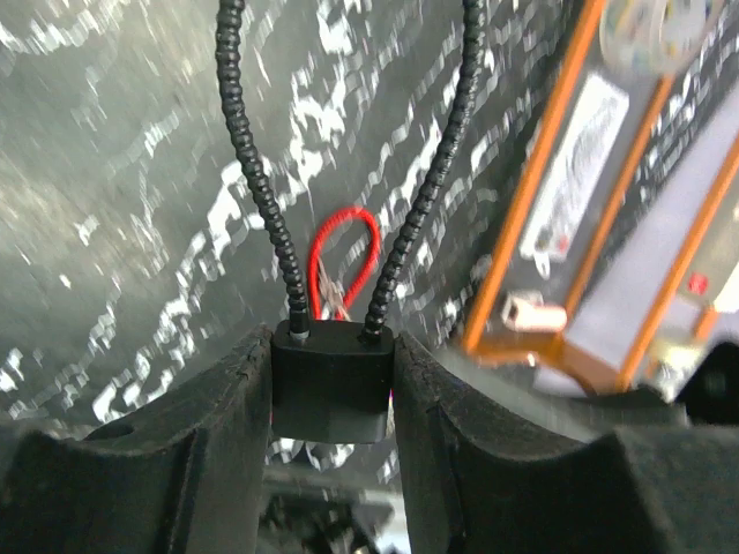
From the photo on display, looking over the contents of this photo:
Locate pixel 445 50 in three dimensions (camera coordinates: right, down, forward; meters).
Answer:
(0.057, -0.173, 0.384)

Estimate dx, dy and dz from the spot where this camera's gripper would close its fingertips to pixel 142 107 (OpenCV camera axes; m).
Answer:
(-0.117, -0.115, 0.126)

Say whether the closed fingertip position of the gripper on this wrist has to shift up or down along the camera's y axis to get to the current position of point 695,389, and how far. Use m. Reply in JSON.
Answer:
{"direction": "down", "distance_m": 0.031}

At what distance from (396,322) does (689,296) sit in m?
0.25

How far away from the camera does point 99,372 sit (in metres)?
0.32

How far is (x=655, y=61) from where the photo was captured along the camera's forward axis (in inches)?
17.89

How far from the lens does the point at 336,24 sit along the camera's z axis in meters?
0.32

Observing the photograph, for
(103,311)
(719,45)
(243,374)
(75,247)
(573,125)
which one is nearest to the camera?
(243,374)

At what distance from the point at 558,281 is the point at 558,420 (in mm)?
443

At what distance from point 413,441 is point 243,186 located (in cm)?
27.0

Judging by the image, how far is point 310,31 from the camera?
1.036ft

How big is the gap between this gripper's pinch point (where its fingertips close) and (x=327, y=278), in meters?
0.26

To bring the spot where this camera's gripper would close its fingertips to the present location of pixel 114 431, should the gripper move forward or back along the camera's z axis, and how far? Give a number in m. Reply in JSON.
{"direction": "back", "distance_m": 0.075}

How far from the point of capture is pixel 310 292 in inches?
15.71

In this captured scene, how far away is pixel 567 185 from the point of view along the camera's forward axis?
51.5 cm

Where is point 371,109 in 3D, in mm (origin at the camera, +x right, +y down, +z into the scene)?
(1, -123, 367)

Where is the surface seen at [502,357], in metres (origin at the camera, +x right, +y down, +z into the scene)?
(0.142, 0.086, 0.544)

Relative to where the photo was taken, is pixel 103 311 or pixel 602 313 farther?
pixel 602 313

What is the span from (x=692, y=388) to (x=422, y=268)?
0.876 ft

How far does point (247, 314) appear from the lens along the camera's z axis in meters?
0.38

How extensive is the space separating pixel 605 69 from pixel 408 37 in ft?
0.75

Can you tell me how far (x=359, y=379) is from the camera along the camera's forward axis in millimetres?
136

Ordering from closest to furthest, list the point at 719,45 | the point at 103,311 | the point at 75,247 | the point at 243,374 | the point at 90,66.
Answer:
the point at 243,374 < the point at 90,66 < the point at 75,247 < the point at 103,311 < the point at 719,45

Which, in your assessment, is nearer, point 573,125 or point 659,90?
point 573,125

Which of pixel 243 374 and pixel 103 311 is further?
pixel 103 311

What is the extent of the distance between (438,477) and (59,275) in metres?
0.29

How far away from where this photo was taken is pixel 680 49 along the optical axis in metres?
0.46
